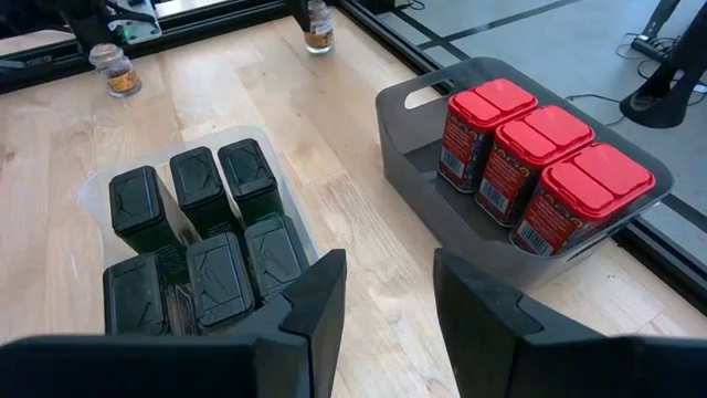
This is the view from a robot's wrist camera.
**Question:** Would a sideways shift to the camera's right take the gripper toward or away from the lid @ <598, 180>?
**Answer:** Toward.

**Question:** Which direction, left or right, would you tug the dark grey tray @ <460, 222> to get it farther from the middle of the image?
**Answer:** Right.

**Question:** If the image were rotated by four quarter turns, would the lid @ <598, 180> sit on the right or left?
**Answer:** Right.

